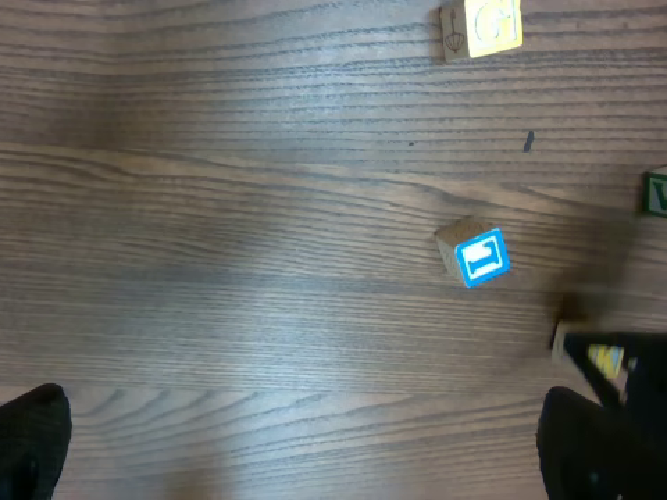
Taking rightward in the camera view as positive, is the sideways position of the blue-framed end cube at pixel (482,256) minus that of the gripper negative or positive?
Positive.
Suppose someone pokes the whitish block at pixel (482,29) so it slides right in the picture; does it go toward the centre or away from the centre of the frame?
Away from the centre.
